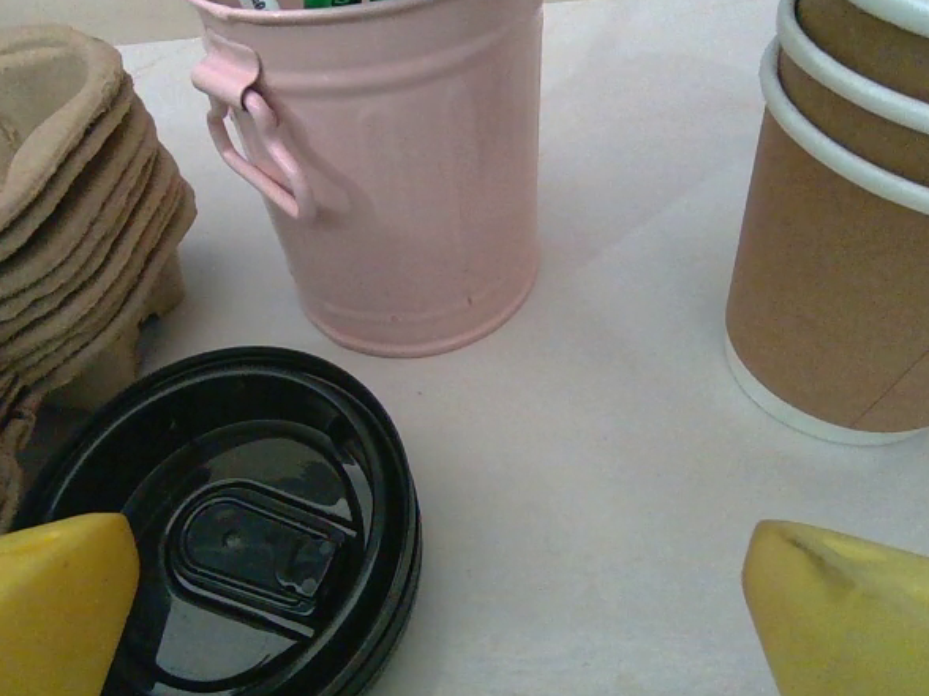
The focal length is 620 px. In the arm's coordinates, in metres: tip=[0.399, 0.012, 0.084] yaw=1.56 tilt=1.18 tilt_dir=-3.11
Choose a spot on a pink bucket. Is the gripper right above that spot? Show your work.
Pink bucket: pixel (395, 153)
Where the gripper would land: (469, 662)
Error right in the image ≈ -0.011 m
Error up in the image ≈ 0.094 m
Image right, in the arm's axes = (cos(yaw), sin(yaw)) = (cos(1.56), sin(1.56)) = (0.011, 1.000)
Image up, in the arm's axes = (-sin(yaw), cos(yaw)) = (-1.000, 0.011)
Move = error right * image right + error up * image up = -0.011 * (0.011, 1.000) + 0.094 * (-1.000, 0.011) = (-0.094, -0.010) m
Goal = tip + move = (0.399, 0.012) + (-0.094, -0.010) = (0.305, 0.002) m
Length of the move = sqrt((-0.094)^2 + (-0.010)^2) = 0.095 m
Lined up (within 0.02 m)? 0.095 >= 0.02, so no
